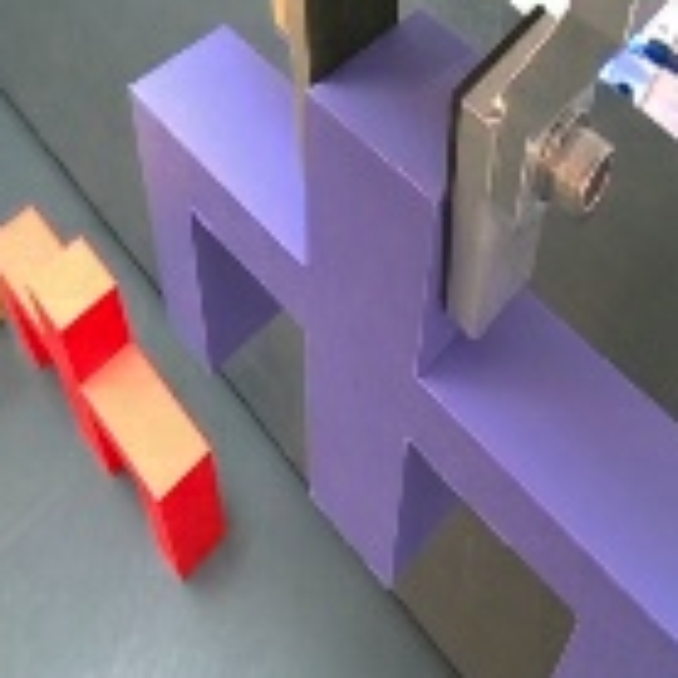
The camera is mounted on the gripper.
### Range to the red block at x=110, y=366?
Roughly 14.7 in from the viewpoint.

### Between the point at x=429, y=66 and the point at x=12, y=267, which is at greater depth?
The point at x=12, y=267 sits farther back.

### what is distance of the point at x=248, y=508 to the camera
Depth: 16.4 in.

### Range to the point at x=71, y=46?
About 20.0 in.

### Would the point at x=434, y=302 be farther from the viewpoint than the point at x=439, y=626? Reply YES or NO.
NO

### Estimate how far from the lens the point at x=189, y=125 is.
7.2 in or so.

